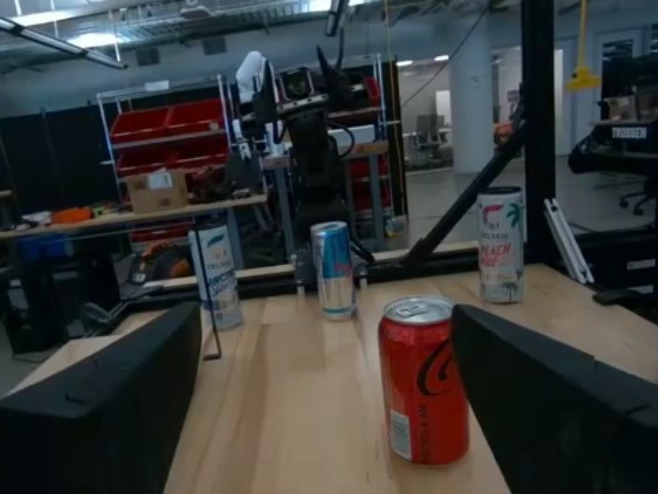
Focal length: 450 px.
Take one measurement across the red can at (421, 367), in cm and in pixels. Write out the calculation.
Actual span ≈ 13.2 cm
Endpoints: (415, 297), (431, 465)
Span in pixels = √((431 − 415)² + (465 − 297)²) = 169 px
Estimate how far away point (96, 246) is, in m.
3.335
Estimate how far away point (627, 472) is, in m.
0.061
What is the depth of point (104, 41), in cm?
453.6
